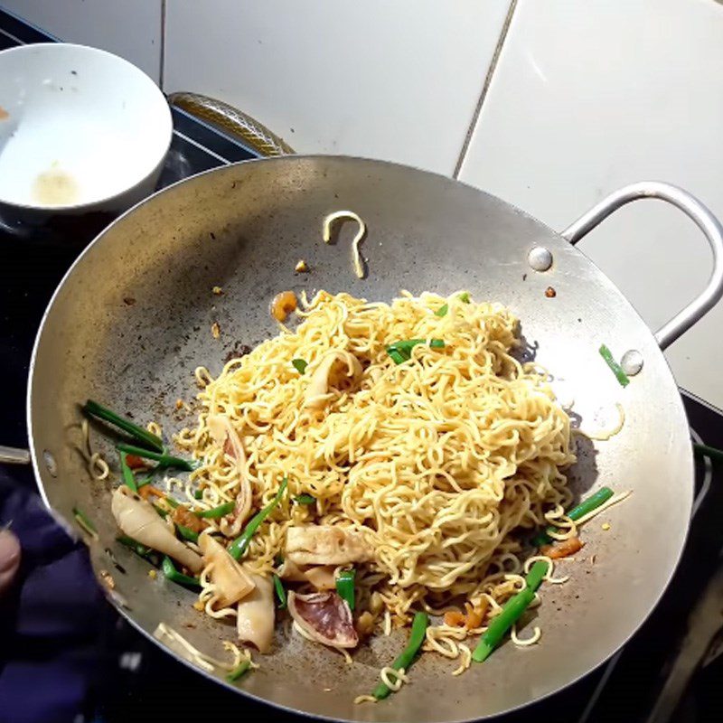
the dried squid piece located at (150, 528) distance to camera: 26.9 in
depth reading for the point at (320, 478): 28.6 in
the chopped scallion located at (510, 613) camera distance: 27.2 in
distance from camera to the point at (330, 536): 27.5 in
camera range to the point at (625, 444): 29.1 in
